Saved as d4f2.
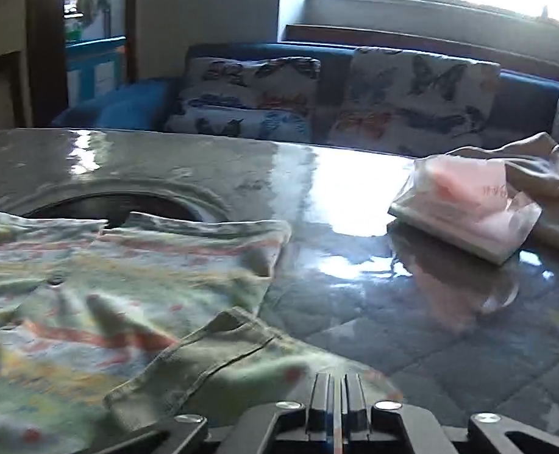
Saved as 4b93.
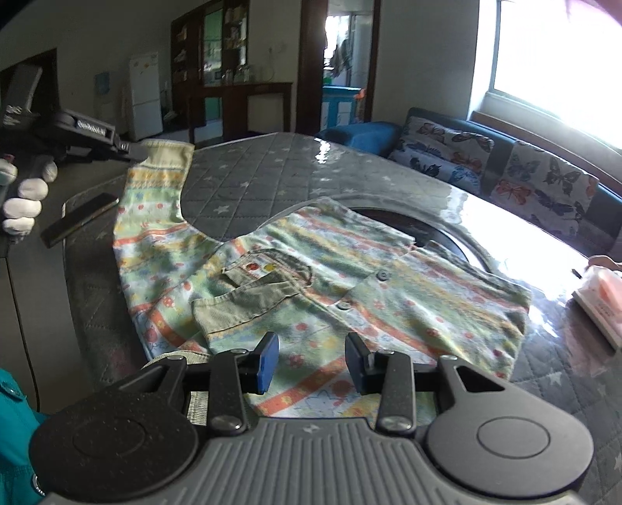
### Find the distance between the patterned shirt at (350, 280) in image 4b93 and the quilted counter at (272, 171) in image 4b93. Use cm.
approximately 34.3 centimeters

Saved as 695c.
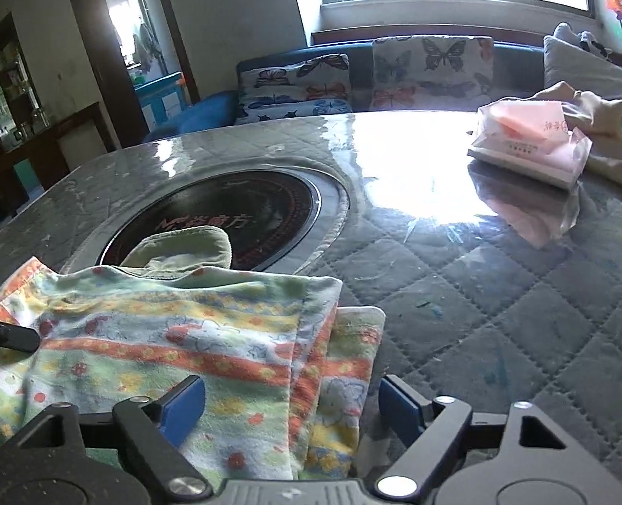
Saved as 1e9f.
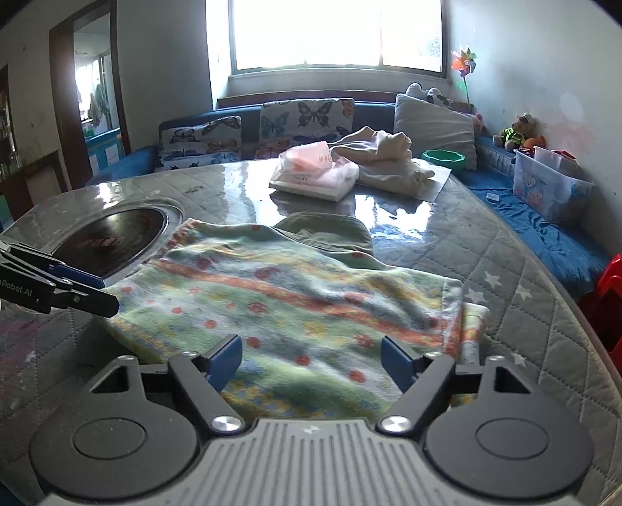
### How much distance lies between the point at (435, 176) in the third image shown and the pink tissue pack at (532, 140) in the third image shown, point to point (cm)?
approximately 11.0 centimeters

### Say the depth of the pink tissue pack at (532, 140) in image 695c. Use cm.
approximately 29.0 centimeters

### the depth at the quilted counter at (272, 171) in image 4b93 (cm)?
approximately 55.2 centimeters

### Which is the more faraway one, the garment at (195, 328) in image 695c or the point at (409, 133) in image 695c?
the point at (409, 133) in image 695c

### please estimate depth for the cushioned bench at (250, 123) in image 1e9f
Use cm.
approximately 173.6 centimeters

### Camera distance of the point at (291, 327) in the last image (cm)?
approximately 18.9 centimeters

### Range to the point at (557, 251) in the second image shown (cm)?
approximately 39.3 centimeters

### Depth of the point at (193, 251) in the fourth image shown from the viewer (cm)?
approximately 27.0 centimeters

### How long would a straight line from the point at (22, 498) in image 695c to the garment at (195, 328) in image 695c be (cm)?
approximately 15.3 centimeters

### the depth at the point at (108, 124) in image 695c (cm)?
approximately 244.4 centimeters

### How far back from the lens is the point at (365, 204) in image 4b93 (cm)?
approximately 45.8 centimeters

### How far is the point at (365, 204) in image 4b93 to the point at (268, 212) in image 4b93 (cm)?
approximately 16.0 centimeters

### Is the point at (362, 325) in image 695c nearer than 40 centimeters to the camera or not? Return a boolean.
true

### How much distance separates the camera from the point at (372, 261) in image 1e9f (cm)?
approximately 25.1 centimeters

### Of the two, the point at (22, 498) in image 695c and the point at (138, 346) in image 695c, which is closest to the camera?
the point at (22, 498) in image 695c

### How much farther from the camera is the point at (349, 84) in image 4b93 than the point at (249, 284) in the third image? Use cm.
339.8 centimeters

